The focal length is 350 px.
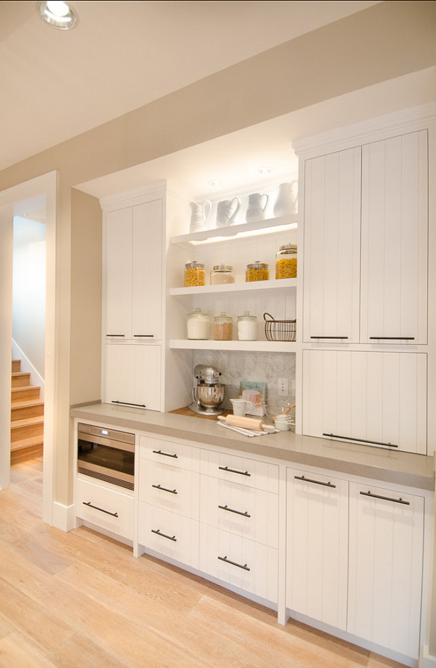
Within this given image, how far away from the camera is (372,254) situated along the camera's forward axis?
173cm

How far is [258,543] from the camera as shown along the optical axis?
5.86 feet

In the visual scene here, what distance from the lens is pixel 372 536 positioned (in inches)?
59.5

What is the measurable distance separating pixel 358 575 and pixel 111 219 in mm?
2726

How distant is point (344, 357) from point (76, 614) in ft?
6.20

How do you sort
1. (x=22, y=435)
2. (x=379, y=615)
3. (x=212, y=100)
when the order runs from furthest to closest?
(x=22, y=435), (x=212, y=100), (x=379, y=615)

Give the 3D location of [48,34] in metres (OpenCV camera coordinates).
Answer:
(-0.79, -1.39, 1.62)

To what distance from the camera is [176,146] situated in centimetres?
202

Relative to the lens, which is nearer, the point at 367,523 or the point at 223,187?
the point at 367,523

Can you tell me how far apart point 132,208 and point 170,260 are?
0.53 m

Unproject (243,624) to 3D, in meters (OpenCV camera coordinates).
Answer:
(0.13, 1.43, 1.72)

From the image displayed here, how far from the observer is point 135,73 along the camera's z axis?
1848 mm

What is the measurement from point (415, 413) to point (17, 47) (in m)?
2.59

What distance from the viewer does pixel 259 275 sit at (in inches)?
90.0

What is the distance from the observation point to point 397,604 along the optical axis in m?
1.46

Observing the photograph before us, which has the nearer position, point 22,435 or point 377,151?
point 377,151

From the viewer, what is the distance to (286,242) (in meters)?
2.39

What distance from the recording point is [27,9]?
1.47 metres

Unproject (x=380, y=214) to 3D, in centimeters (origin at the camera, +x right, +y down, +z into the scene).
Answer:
(80, -59, 171)

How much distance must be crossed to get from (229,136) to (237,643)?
8.19 feet

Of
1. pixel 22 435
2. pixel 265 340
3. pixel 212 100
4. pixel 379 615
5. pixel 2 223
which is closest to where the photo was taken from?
pixel 379 615

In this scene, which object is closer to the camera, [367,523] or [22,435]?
[367,523]

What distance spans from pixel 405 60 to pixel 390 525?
1.91 m
